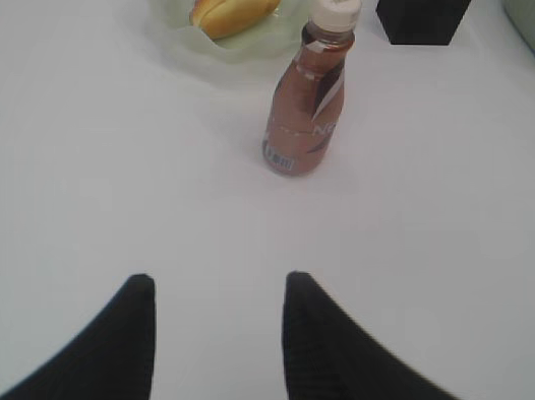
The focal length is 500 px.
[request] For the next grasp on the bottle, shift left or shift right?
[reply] Right.
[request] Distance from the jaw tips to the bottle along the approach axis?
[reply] About 10.7 inches.
